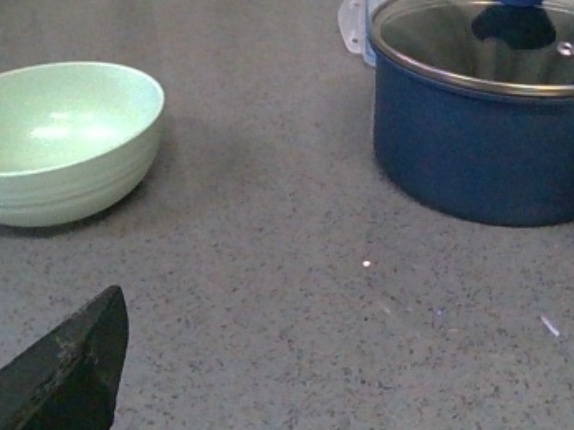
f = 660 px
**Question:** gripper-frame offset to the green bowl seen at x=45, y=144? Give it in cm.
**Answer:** Shift 19.4 centimeters left, 13.6 centimeters down and 29.5 centimeters forward.

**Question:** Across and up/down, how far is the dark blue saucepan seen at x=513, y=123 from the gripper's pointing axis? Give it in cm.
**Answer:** Shift 8.3 centimeters right and 8.2 centimeters down.

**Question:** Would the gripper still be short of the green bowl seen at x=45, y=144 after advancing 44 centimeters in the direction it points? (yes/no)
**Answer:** no

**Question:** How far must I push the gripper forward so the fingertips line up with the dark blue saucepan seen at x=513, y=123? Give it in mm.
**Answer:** Approximately 220 millimeters.

